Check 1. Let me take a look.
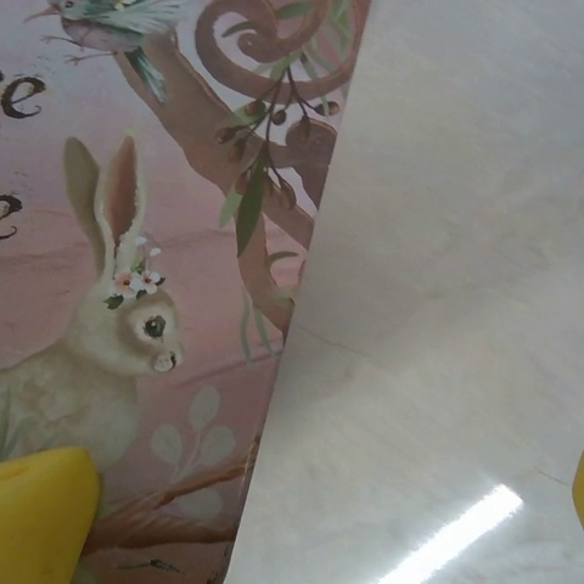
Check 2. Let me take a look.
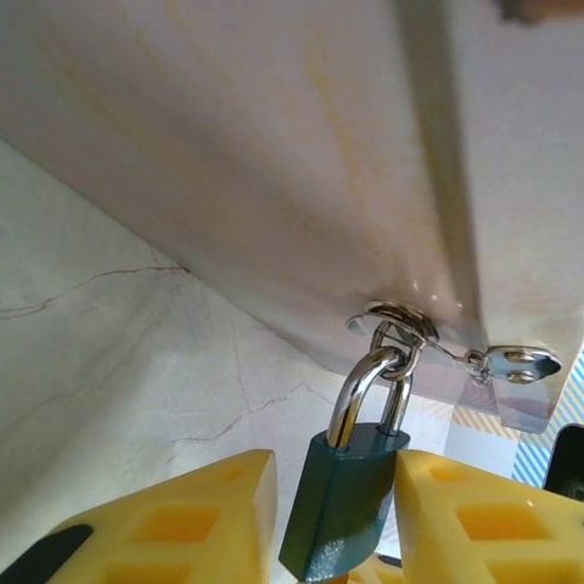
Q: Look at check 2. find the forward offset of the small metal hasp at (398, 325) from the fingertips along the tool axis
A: 1.3 cm
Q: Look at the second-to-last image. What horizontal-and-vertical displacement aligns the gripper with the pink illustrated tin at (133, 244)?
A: 4.4 cm left, 3.7 cm up
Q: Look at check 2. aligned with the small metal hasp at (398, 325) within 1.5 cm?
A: Nope
